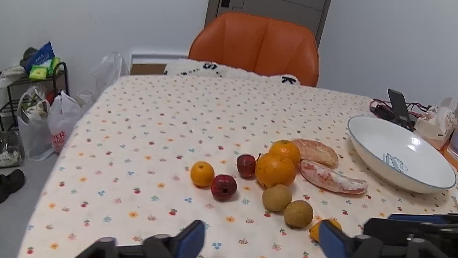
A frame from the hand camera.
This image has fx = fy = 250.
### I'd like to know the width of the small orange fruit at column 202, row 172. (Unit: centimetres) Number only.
2.4

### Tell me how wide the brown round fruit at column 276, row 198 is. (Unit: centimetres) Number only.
2.8

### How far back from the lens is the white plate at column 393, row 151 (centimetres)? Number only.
41.7

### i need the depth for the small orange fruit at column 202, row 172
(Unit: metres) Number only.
0.243

